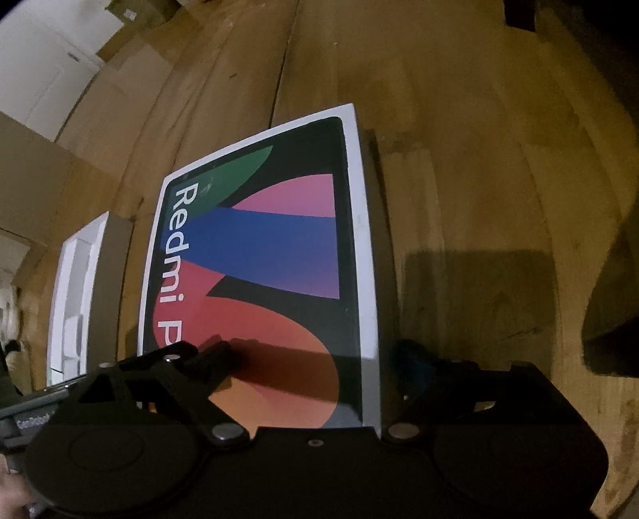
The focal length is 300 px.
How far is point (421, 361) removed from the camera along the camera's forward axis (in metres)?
0.101

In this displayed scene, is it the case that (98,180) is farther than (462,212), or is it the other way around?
(98,180)

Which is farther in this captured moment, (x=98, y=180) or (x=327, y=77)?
(x=98, y=180)

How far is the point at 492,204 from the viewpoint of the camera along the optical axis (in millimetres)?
143

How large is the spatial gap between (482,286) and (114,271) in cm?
34.2

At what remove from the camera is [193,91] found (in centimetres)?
31.6

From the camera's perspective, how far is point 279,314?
147 millimetres

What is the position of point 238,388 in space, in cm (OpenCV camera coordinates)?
(-4.3, 5.9, 14.6)

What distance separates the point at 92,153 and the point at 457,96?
0.673m

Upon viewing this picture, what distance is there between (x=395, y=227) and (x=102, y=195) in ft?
1.415

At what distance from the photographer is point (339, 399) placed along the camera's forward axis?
125 millimetres

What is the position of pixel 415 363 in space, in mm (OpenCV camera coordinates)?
(36, 32, 103)

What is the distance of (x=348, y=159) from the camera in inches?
6.11

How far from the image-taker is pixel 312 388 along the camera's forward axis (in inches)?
5.16

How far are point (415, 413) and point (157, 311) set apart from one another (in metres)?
0.183

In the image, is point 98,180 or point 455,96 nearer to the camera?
point 455,96

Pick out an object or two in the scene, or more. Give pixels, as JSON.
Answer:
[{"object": "white door", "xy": [44, 64]}]

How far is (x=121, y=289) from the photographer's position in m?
0.275
